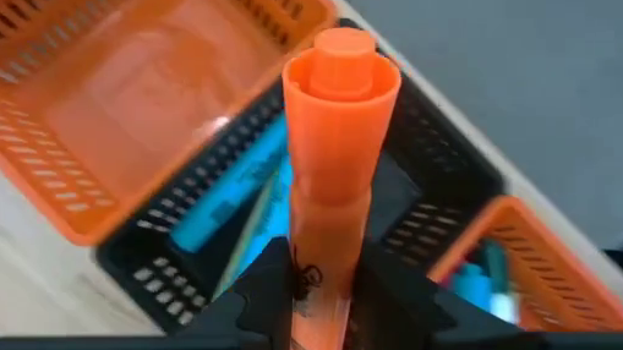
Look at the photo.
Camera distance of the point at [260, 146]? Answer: approx. 19.5 cm
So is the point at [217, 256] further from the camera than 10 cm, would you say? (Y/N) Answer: Y
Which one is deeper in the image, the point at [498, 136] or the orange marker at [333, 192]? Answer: the point at [498, 136]
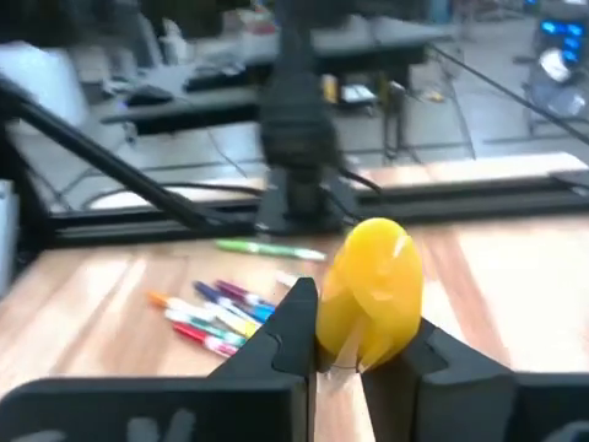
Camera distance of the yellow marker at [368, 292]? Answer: approx. 6.4 cm
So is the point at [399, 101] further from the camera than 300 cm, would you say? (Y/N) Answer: N
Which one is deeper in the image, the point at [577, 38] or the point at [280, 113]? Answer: the point at [577, 38]
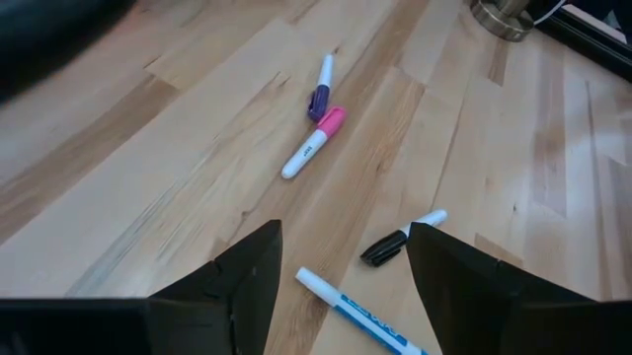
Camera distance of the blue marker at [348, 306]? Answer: approx. 19.6 cm
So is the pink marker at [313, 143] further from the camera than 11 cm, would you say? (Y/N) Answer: Y
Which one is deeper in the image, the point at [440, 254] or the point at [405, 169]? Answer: the point at [405, 169]
